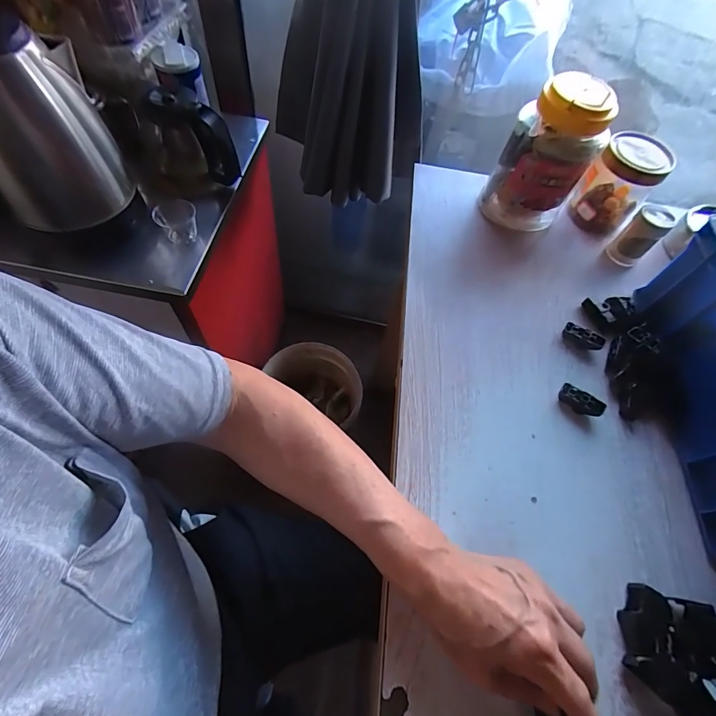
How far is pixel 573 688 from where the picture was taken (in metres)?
0.25

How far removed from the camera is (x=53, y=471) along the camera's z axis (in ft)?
0.74

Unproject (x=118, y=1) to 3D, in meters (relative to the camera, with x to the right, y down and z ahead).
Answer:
(-0.294, -0.437, 0.470)

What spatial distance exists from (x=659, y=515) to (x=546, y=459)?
117 mm

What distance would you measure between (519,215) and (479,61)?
0.57 m

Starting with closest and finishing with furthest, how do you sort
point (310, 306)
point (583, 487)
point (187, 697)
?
point (187, 697) < point (583, 487) < point (310, 306)

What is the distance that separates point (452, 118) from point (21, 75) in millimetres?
867

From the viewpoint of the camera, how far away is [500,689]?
0.27m

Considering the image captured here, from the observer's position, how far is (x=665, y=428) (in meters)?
0.42

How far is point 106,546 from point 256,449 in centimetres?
12.7

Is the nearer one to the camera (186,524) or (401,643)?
(401,643)

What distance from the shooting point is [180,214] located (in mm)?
529

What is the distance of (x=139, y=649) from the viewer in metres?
0.28

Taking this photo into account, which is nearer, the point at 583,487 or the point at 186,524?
the point at 583,487

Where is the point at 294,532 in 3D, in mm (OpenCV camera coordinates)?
(-88, 241, 529)

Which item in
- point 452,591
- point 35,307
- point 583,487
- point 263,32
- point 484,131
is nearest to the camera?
point 35,307

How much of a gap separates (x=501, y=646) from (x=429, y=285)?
0.37m

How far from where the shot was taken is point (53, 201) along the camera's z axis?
0.47 meters

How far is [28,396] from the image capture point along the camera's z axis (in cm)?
21.6

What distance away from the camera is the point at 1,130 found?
40.8 centimetres

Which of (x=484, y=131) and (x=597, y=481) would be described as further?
(x=484, y=131)

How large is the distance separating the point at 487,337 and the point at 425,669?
326 mm

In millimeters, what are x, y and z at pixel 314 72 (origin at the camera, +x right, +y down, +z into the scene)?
(-58, -382, 514)
